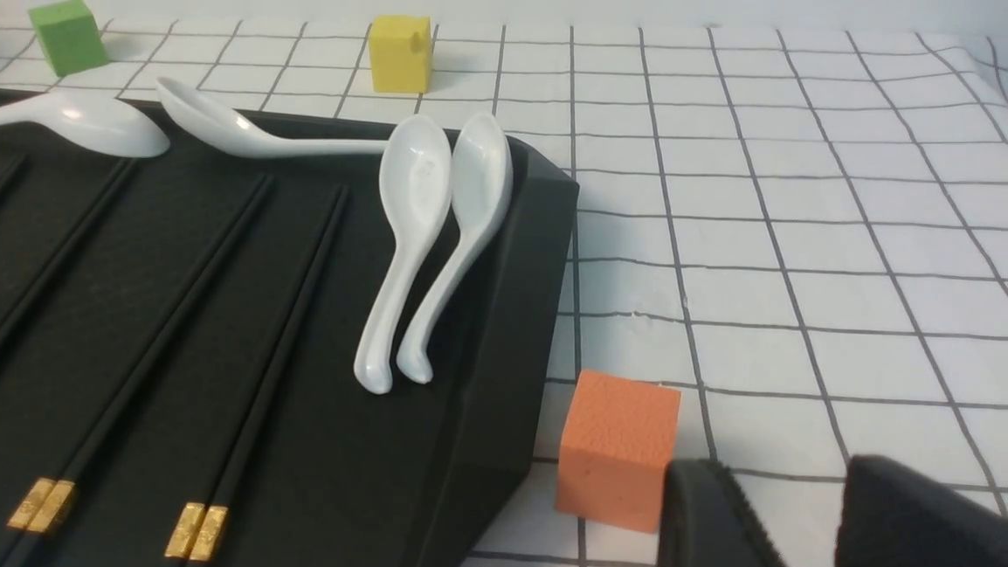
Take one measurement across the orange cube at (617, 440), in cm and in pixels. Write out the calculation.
Actual size: about 4.8 cm
Edge pixels: (601, 521), (630, 380)
Size in pixels = sqrt((630 - 601)^2 + (521 - 380)^2) = 144 px
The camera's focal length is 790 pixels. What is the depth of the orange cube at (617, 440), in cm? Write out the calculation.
Distance from the camera = focal length * actual size / size in pixels = 790 * 4.8 / 144 = 26.3 cm
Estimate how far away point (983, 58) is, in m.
0.518
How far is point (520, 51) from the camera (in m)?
0.567
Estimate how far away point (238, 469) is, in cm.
28.6
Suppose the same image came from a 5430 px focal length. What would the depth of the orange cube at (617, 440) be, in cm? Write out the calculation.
Distance from the camera = focal length * actual size / size in pixels = 5430 * 4.8 / 144 = 181.0 cm
